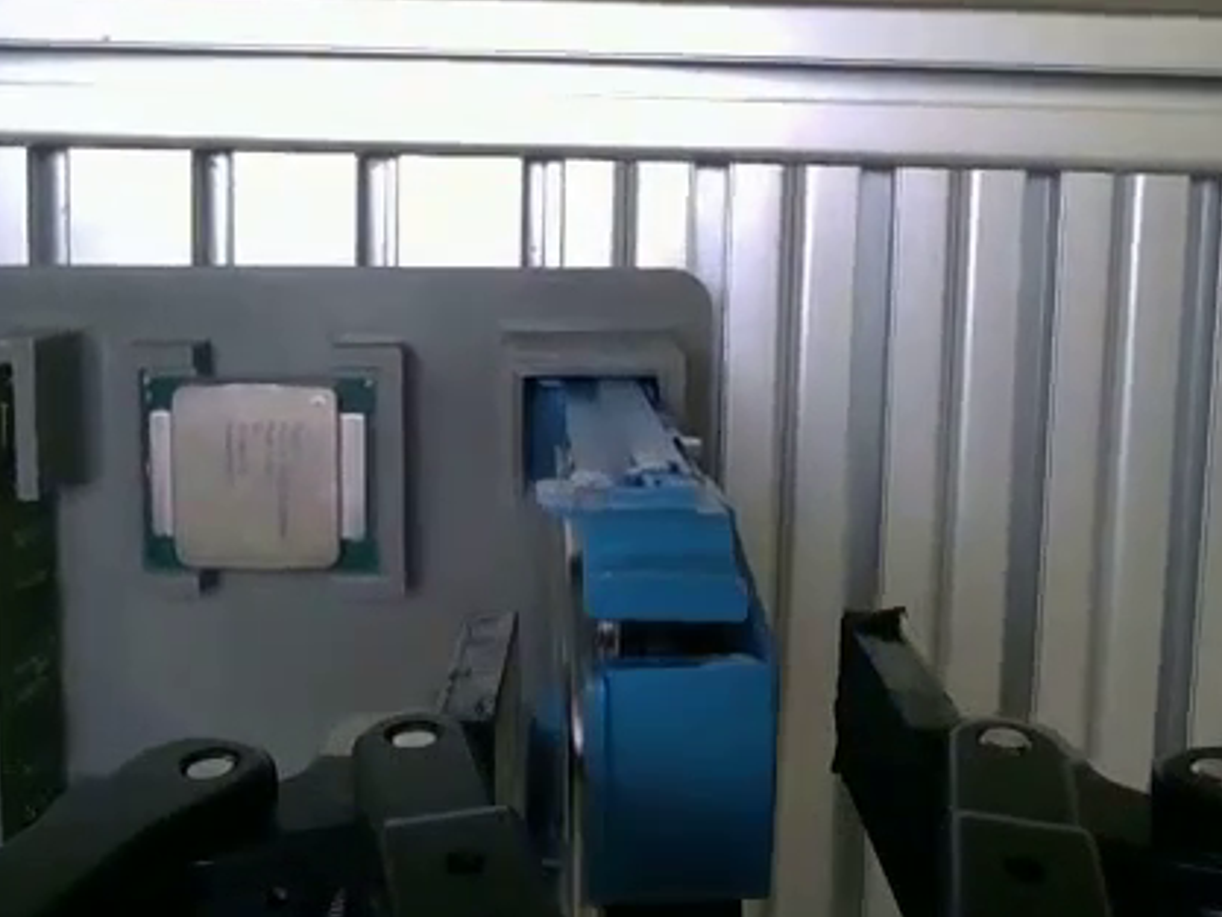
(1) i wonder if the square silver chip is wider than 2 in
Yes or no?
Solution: no
